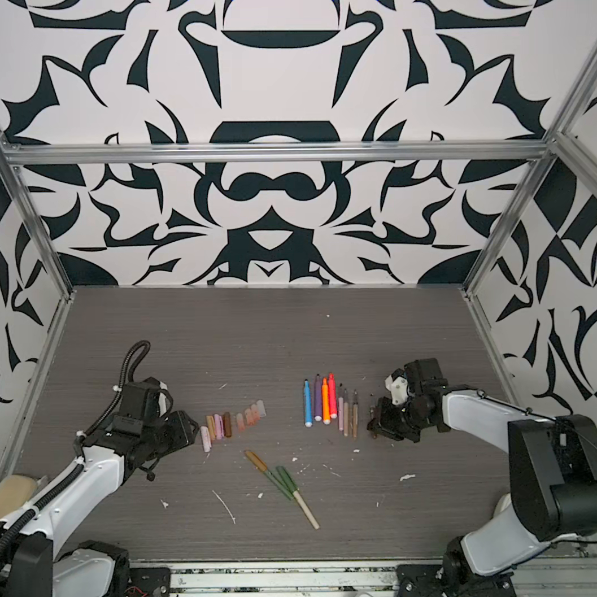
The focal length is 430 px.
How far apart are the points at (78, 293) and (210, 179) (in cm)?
52.3
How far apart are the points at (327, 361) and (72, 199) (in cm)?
75.1
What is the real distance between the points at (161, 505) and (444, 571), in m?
0.516
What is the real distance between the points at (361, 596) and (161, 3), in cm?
107.2
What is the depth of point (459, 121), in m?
0.914
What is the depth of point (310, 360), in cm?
107.9
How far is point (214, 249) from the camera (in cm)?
117.5
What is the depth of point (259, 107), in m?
0.892
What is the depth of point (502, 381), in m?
1.077
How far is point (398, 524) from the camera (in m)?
0.824
